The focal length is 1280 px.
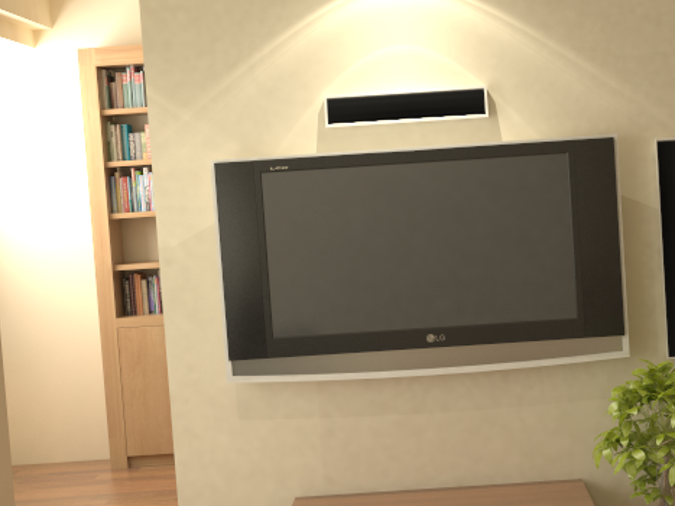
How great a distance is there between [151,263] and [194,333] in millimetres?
3084

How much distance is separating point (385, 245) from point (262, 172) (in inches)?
18.9

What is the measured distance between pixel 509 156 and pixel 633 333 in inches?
30.1

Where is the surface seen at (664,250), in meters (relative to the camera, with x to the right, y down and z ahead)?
(1.12, -0.01, 4.34)

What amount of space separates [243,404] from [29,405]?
375 cm

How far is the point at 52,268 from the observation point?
310 inches

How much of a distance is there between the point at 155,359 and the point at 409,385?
334 centimetres

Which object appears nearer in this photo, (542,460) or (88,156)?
(542,460)

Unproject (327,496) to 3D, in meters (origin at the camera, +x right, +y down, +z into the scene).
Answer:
(-0.03, 0.85, 4.50)

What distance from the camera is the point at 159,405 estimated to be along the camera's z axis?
7.56 meters

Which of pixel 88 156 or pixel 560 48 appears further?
pixel 88 156

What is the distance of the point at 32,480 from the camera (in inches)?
294

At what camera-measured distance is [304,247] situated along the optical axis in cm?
436

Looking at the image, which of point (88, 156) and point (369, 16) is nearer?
point (369, 16)

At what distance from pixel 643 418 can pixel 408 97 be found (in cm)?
139

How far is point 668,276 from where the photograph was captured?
171 inches

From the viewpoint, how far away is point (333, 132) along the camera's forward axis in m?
4.44

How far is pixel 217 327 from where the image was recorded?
4517 millimetres

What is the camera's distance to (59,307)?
7.87 metres

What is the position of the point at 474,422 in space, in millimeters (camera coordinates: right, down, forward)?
(481, 595, 4466)

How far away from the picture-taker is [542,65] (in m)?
4.37
